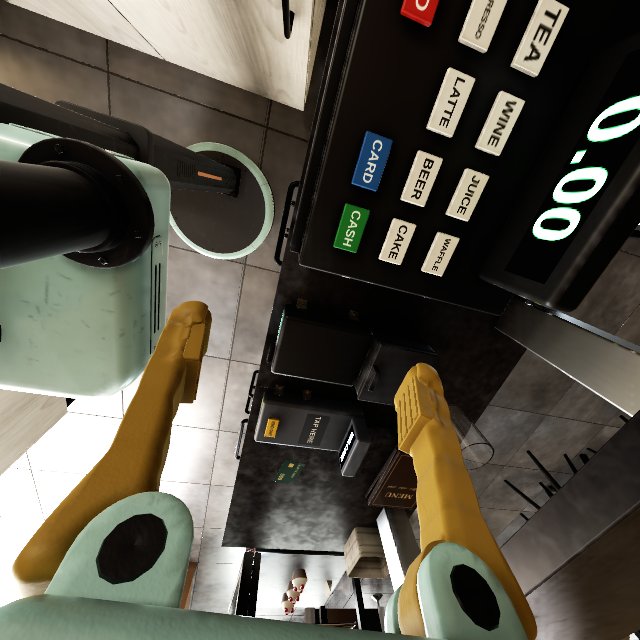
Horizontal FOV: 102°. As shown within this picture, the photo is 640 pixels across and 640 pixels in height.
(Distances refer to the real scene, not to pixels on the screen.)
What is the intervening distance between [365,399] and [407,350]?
4.63 inches

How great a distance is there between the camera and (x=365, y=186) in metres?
0.284

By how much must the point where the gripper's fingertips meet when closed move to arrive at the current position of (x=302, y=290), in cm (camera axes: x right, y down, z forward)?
(-2.6, -7.2, 32.6)

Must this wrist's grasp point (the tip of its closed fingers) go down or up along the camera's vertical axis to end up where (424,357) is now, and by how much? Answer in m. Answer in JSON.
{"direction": "down", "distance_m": 0.044}

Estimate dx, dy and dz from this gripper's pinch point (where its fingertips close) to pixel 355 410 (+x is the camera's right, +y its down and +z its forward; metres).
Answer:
(0.082, 0.176, 0.422)

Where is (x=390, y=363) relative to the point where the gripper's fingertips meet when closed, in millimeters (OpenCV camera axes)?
(123, 54, 298)

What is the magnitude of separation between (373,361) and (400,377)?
6.1cm

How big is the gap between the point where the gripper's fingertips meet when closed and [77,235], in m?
0.164

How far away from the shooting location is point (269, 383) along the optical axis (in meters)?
0.541

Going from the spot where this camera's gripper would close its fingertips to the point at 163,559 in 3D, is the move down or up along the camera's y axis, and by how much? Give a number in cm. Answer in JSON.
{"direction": "down", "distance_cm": 2.0}

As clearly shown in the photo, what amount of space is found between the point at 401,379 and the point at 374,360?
0.218ft

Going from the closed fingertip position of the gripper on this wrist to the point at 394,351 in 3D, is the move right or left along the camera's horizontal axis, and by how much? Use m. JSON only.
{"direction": "right", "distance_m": 0.127}

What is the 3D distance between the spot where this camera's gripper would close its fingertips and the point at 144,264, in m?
0.198

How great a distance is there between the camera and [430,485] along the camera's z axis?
82 mm

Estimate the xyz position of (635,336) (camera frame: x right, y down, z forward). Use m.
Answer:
(2.125, 0.111, 1.736)

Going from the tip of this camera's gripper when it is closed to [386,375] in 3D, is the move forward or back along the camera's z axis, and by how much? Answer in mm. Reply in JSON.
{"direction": "forward", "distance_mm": 308}

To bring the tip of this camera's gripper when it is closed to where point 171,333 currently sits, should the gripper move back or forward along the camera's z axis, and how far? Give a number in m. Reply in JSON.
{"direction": "back", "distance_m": 0.035}

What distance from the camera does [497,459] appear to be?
7.171 feet

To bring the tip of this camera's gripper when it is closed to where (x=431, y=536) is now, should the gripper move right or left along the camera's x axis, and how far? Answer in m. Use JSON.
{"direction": "right", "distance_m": 0.036}

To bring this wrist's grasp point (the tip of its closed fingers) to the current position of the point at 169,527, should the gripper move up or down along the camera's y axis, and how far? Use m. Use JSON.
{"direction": "down", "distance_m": 0.018}
